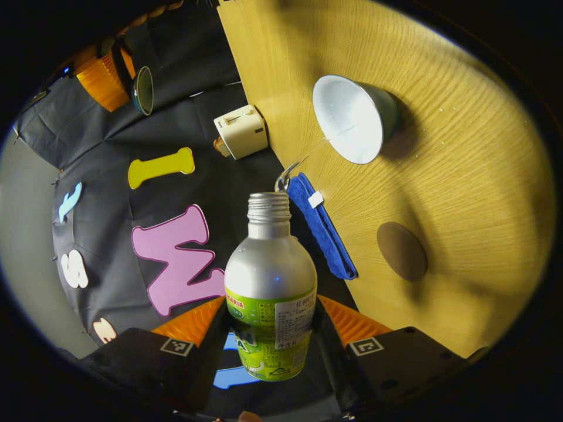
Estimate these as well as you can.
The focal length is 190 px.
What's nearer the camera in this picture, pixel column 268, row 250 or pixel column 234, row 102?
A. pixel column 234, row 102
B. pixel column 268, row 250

B

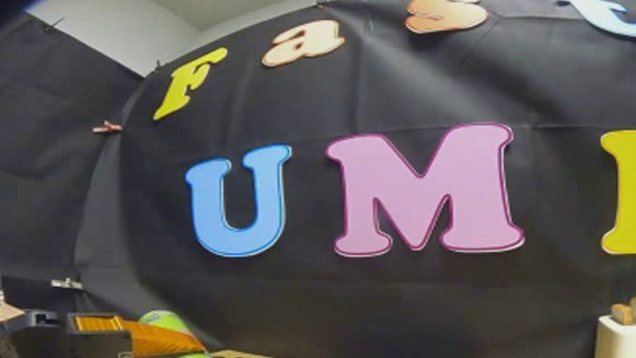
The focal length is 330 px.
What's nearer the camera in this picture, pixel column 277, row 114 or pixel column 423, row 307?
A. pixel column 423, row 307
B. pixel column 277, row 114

A

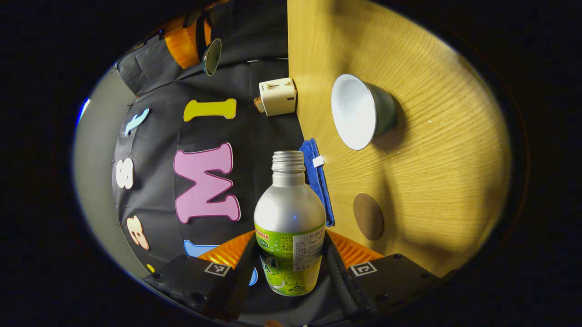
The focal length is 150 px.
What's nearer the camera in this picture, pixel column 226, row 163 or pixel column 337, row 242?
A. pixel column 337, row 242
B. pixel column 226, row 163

A

